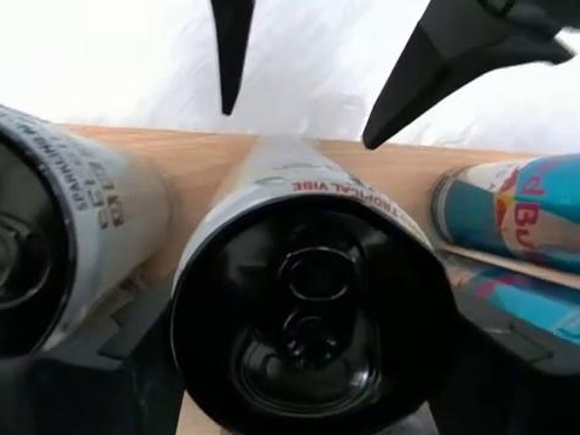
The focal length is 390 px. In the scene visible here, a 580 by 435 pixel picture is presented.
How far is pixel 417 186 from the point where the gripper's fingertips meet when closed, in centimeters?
15.6

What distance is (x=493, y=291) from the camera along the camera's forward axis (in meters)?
0.17

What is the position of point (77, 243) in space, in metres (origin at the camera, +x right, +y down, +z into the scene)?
(-0.038, 0.005, 0.068)

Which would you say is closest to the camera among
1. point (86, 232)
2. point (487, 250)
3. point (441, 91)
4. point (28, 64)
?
point (86, 232)

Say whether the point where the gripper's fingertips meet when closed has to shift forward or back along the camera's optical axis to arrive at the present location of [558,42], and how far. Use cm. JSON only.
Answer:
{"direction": "forward", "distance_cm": 2.1}

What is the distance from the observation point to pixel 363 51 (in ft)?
0.91

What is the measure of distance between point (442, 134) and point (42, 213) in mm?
279

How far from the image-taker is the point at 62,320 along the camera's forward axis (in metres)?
0.07

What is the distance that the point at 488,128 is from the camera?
298mm

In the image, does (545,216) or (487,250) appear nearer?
(545,216)

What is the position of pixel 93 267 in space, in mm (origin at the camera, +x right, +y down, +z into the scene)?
(-40, 10, 76)

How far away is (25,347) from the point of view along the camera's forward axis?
69 millimetres

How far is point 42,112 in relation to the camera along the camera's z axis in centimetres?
24.7

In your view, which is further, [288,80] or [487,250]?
[288,80]

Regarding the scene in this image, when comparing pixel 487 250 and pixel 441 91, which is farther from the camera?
pixel 487 250

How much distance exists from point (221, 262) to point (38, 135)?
0.138 ft

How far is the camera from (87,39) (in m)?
0.25

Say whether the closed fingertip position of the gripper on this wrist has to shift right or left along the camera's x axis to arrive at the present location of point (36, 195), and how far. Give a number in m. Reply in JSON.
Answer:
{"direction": "left", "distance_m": 0.048}

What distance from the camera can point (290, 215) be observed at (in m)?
0.07

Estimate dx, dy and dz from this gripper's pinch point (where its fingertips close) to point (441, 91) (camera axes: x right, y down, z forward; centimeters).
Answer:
(5.6, -6.8, 4.7)

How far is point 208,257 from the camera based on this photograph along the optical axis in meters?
0.07

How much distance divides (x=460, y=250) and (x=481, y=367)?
18.3 cm

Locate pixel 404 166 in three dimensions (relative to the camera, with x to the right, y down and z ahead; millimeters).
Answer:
(68, -31, 240)

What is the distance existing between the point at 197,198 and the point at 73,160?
0.469ft

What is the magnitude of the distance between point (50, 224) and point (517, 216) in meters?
0.18

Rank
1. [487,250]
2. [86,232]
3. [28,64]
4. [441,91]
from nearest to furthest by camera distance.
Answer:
[86,232] → [441,91] → [487,250] → [28,64]

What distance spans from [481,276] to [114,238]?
161 mm
